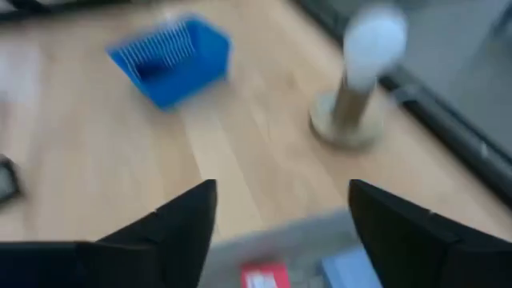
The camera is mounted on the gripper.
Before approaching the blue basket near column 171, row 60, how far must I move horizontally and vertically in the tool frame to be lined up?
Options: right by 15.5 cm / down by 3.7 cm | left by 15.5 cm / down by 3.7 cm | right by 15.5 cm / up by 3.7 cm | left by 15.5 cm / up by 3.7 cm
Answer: left by 15.5 cm / up by 3.7 cm
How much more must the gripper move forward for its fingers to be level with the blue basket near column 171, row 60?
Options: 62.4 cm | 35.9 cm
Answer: 35.9 cm
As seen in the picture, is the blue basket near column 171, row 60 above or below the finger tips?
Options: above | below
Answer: above
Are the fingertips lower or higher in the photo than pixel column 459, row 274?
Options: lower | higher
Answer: higher
